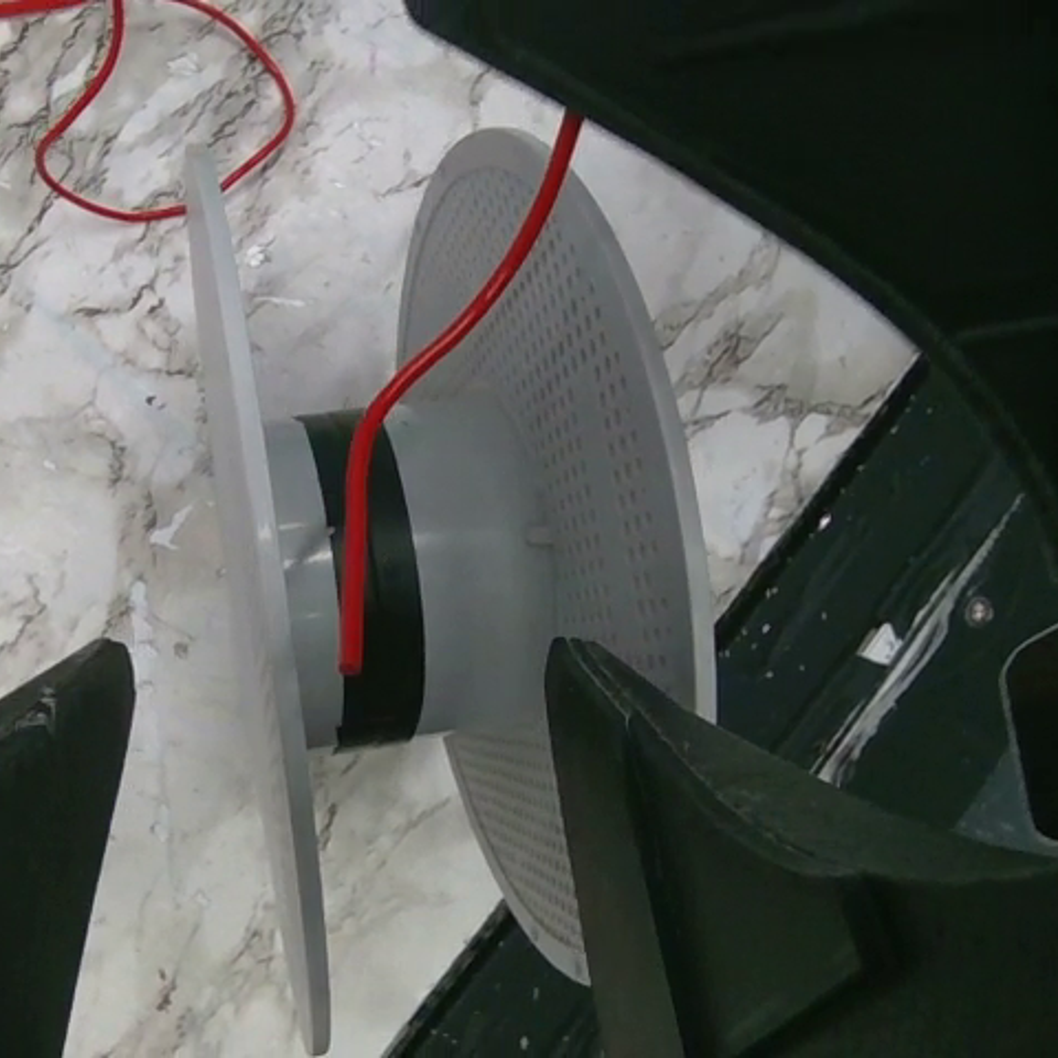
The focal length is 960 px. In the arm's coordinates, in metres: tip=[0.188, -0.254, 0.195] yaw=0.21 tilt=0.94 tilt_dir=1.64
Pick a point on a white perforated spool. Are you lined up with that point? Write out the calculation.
White perforated spool: pixel (558, 353)
Going straight down, the gripper lands at: (316, 648)
Offset right in the image ≈ 0.047 m
Offset up in the image ≈ 0.057 m
Image right, in the arm's axes = (cos(yaw), sin(yaw)) = (cos(0.21), sin(0.21)) = (0.978, 0.208)
Image up, in the arm's axes = (-sin(yaw), cos(yaw)) = (-0.208, 0.978)
Move = offset right × image right + offset up × image up = 0.047 × (0.978, 0.208) + 0.057 × (-0.208, 0.978) = (0.034, 0.066) m
Target = tip + move = (0.188, -0.254) + (0.034, 0.066) = (0.222, -0.188) m
Distance to move = √(0.034² + 0.066²) = 0.074 m
Lined up (within 0.02 m)? 0.074 ≥ 0.02, so no
